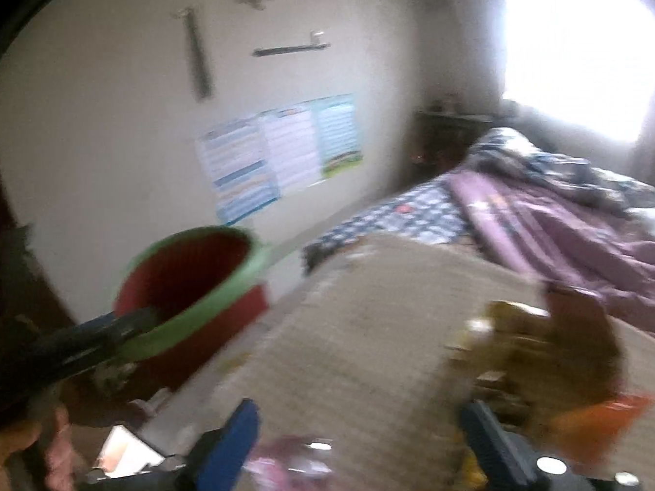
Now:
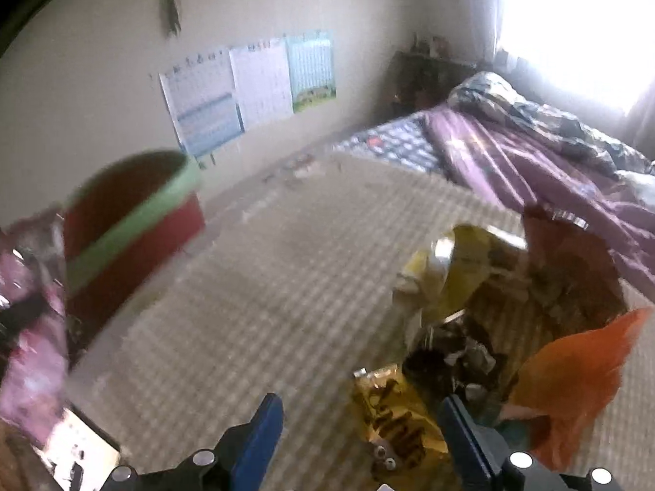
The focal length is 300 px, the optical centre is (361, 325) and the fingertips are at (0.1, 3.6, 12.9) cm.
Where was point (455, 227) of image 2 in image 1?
[491, 304]
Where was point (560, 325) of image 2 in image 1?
[575, 376]
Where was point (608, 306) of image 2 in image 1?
[612, 357]
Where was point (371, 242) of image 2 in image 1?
[423, 319]
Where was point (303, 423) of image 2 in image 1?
[385, 465]
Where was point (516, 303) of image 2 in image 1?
[541, 362]
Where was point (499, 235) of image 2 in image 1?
[524, 308]
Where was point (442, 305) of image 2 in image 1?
[485, 368]
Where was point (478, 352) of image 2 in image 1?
[513, 402]
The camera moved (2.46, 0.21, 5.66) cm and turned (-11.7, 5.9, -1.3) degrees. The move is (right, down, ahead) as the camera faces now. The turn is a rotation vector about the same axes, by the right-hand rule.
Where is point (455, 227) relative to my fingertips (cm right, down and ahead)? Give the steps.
Same point in image 1: (491, 304)
Lens distortion: too large to triangulate
Estimated depth ≈ 19.5 cm
Right of the camera ≈ 6.6 cm
Down from the camera ≈ -6.9 cm
Offset = (right, down, depth) − fingertips = (6.6, -6.9, 19.5) − (0.1, 3.6, 12.9) = (6.5, -10.5, 6.6) cm
Is that point where the fingertips would close? no
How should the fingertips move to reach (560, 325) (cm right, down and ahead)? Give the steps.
Same point in image 1: (575, 376)
Lens distortion: too large to triangulate
Estimated depth ≈ 19.0 cm
Right of the camera ≈ 15.0 cm
Down from the camera ≈ -0.1 cm
Offset = (right, down, depth) − fingertips = (15.0, -0.1, 19.0) − (0.1, 3.6, 12.9) = (14.9, -3.7, 6.1) cm
Is that point where the fingertips would close? no
